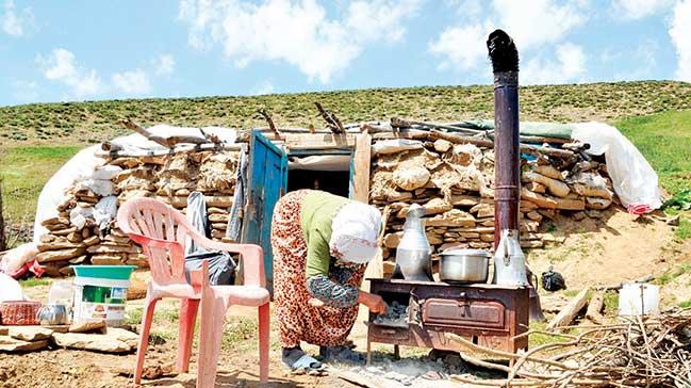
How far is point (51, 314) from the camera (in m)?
4.48
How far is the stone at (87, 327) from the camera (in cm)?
445.7
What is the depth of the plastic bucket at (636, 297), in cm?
499.2
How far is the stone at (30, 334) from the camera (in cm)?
413.3
